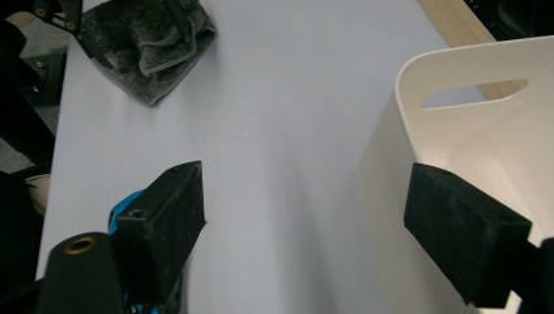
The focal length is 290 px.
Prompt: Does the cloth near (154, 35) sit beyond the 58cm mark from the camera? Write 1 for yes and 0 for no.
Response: 0

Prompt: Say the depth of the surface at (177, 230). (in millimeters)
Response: 79

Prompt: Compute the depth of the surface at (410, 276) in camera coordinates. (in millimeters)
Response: 179

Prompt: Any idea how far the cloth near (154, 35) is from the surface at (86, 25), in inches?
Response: 3.2

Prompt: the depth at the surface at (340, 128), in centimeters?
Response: 32.6

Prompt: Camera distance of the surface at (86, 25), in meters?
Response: 0.330

